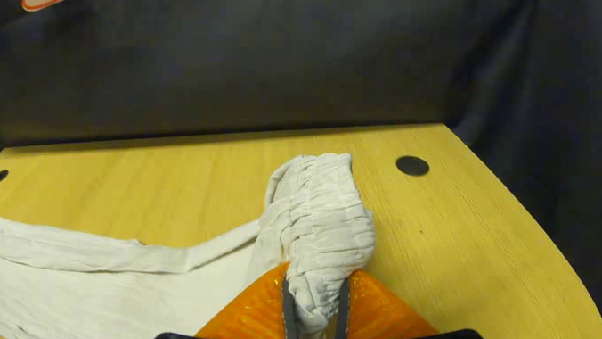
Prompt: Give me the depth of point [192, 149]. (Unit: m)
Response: 0.456 metres.

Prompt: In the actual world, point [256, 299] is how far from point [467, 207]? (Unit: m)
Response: 0.363 metres.

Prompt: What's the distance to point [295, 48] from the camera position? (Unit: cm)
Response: 41.8 centimetres.

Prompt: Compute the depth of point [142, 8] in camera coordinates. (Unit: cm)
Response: 30.5 centimetres.

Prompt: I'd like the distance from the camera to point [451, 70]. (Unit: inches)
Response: 19.9 inches.

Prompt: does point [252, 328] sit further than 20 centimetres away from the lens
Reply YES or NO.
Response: NO.

